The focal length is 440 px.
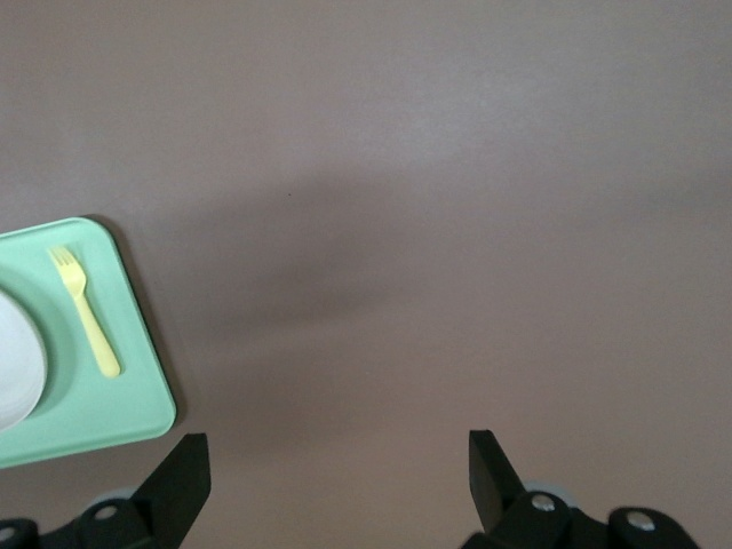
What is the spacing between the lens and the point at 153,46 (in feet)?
1.376

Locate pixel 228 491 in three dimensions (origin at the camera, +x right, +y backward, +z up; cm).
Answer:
(-17.7, -55.2, -27.0)

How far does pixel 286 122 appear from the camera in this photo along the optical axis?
0.435 meters

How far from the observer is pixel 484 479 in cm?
12.8

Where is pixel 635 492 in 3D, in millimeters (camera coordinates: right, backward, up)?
(328, -540, -266)

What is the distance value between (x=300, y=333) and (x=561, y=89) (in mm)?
364

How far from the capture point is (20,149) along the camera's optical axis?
44.7 centimetres

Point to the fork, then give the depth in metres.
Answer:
[86,309], 0.484 metres

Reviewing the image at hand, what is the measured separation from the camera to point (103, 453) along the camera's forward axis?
21.30 inches

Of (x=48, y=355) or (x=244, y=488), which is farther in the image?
(x=244, y=488)

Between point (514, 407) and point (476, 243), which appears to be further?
point (514, 407)

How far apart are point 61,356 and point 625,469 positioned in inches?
26.71

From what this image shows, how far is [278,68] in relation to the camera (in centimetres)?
42.2

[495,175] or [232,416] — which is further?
[232,416]

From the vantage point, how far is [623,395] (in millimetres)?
506

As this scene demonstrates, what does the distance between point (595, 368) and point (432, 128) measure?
0.322 metres

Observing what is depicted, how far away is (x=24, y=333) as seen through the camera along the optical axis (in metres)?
0.494

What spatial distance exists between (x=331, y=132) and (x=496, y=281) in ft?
0.761
